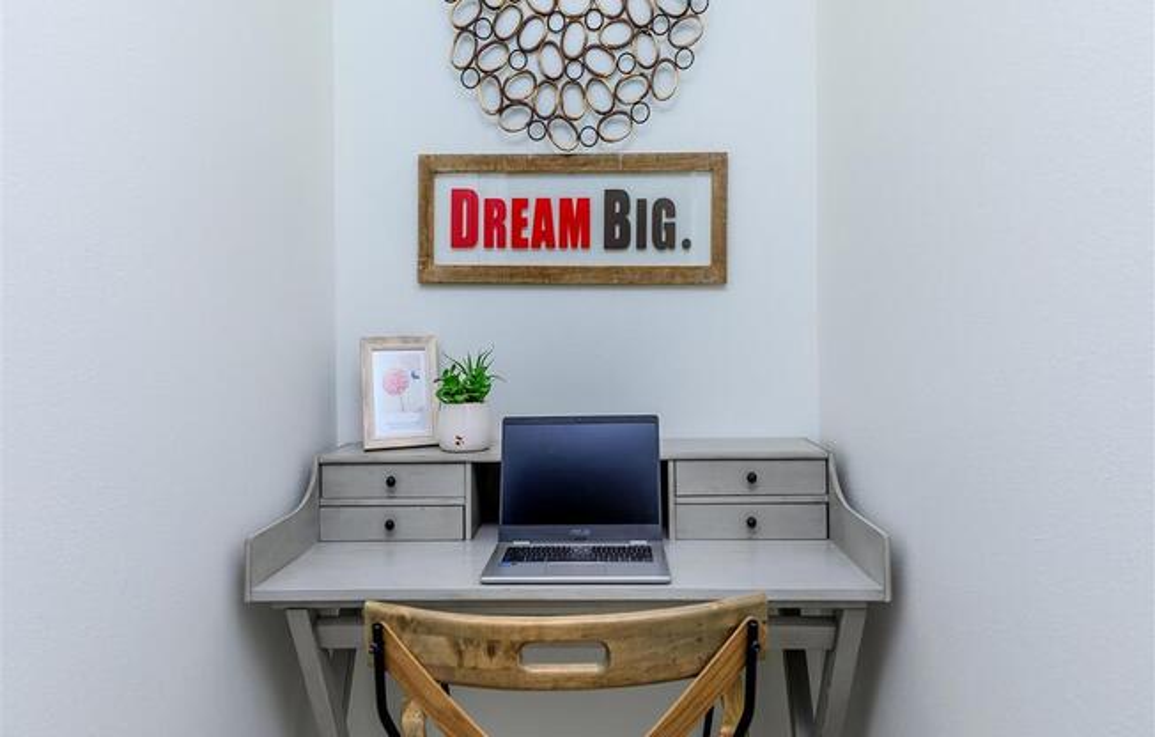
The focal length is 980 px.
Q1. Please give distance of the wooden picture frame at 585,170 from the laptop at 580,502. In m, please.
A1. 0.70

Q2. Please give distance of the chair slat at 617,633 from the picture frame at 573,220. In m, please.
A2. 1.03

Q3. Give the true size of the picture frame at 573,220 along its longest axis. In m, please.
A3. 0.64

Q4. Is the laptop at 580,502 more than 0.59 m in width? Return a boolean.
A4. false

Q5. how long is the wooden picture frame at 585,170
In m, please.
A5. 0.64

